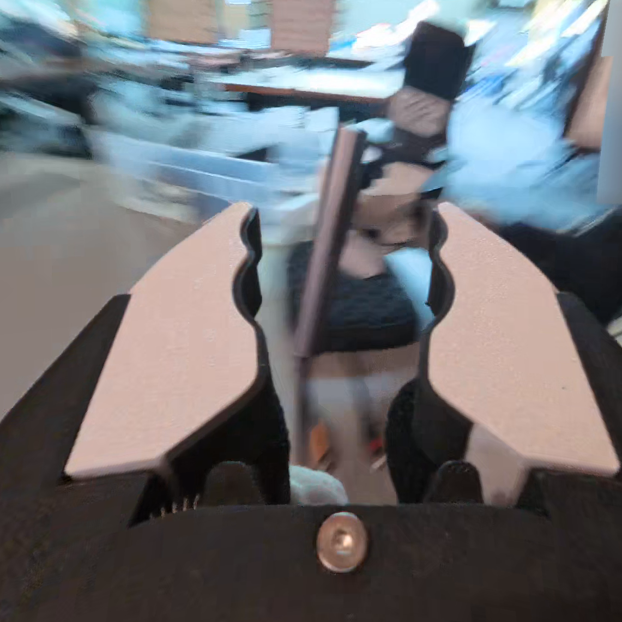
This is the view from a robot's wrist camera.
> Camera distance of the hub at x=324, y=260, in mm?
Approximately 206 mm.
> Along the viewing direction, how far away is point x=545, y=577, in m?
Approximately 0.050 m.
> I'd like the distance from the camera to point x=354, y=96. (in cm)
Looks like 163.4 cm.
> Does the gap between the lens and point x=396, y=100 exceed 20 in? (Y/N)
N
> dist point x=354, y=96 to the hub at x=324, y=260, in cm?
167.1 cm or so.
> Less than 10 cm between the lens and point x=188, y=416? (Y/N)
Y
